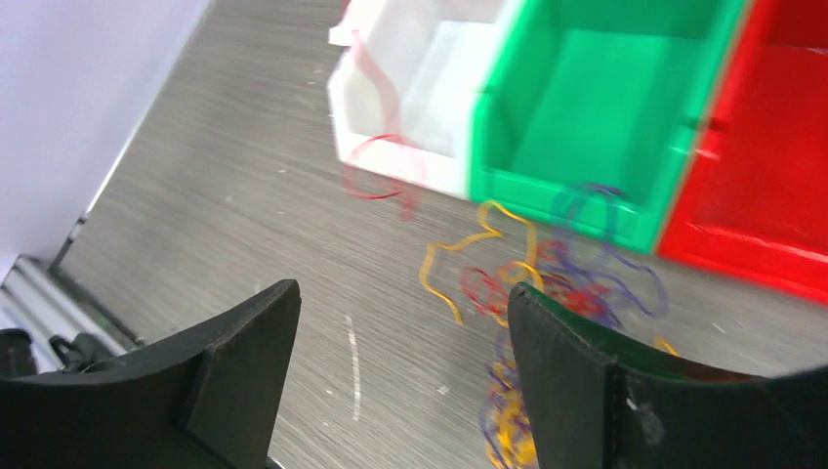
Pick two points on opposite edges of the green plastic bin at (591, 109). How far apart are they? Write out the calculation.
Actual span ≈ 11.9 cm
Edge pixels: (500, 58), (696, 132)
Span in pixels = √((696 - 500)² + (132 - 58)²) = 210 px
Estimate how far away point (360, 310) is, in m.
0.340
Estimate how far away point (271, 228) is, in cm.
40.4
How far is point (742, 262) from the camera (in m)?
0.218
